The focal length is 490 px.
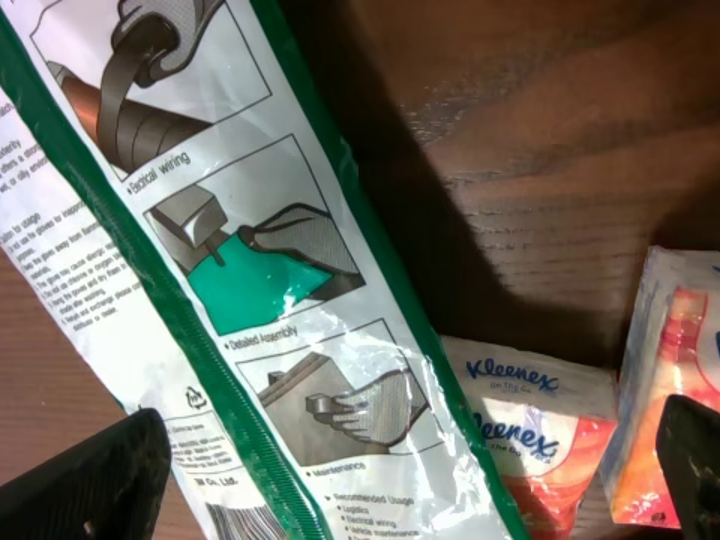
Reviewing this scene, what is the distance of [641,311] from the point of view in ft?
0.394

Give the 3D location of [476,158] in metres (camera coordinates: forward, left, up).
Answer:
(0.124, -0.030, 0.029)

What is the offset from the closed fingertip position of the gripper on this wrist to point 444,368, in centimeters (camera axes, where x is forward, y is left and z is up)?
(2.6, -1.3, 1.0)

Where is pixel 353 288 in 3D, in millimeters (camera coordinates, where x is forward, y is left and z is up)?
(117, 1, -4)

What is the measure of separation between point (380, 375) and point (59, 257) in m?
0.108

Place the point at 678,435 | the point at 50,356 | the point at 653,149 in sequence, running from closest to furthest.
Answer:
the point at 678,435 < the point at 653,149 < the point at 50,356

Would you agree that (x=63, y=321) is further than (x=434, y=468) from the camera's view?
Yes

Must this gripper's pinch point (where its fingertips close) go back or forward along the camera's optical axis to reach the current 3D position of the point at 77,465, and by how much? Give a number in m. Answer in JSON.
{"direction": "back", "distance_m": 0.018}

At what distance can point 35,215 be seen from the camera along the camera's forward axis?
15.3 centimetres

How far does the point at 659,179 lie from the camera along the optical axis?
0.372 ft

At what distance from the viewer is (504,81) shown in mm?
114

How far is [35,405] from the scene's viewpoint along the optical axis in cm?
22.2

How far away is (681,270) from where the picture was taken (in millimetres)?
103

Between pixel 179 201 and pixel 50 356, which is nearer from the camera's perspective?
pixel 179 201

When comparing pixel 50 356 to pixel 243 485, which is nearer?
pixel 243 485

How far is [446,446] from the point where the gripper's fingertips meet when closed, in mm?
37

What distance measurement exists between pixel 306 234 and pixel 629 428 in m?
0.095

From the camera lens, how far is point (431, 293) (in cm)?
14.5

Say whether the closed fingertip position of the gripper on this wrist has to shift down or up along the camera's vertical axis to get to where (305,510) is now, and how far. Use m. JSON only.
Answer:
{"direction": "down", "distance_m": 0.043}

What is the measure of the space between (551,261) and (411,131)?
0.052 m

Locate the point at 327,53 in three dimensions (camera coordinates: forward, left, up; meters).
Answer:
(0.123, 0.008, 0.055)

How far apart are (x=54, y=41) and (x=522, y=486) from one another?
0.162 meters

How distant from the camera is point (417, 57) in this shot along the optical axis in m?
0.117

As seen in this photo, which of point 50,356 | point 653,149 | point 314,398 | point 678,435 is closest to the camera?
point 678,435

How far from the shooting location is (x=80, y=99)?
0.402 feet

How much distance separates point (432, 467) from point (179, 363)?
85 millimetres
